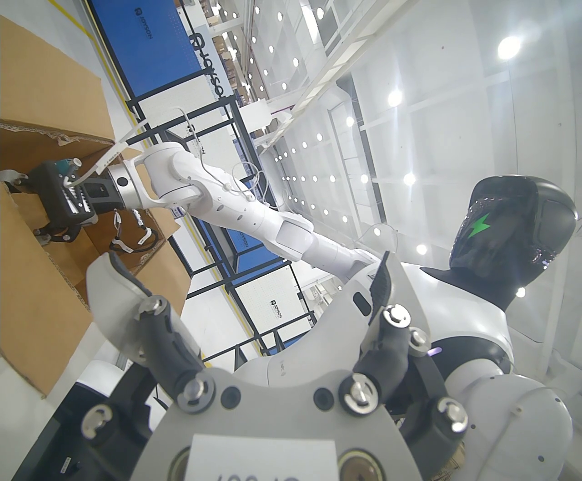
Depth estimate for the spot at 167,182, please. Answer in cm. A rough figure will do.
35 cm
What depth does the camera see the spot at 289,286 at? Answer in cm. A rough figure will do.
362 cm
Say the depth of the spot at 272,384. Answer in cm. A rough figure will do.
45 cm
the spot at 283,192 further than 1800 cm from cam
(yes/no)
no
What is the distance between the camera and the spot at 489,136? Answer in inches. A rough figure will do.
160 in
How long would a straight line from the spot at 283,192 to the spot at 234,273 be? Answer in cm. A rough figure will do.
649 cm
